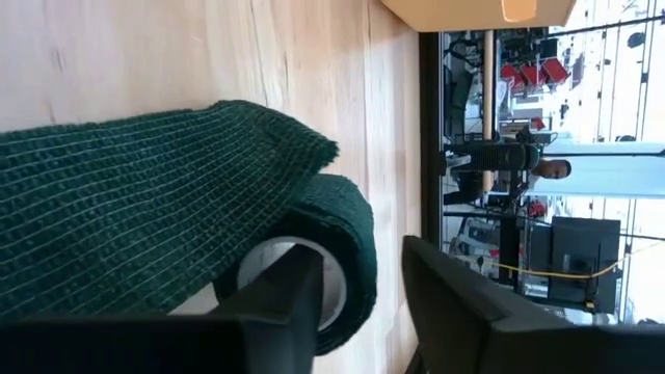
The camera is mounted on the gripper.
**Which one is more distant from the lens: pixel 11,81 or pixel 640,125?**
Pixel 640,125 is further.

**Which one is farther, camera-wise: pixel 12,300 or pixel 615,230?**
Pixel 615,230 is the more distant one.

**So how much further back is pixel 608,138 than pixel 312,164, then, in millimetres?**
About 3010 millimetres.

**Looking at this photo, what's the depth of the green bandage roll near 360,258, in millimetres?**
Looks like 96 millimetres.

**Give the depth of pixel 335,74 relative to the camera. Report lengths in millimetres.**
189 millimetres or so.

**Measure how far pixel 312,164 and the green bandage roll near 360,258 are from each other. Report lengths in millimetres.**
Somewhere around 33 millimetres.

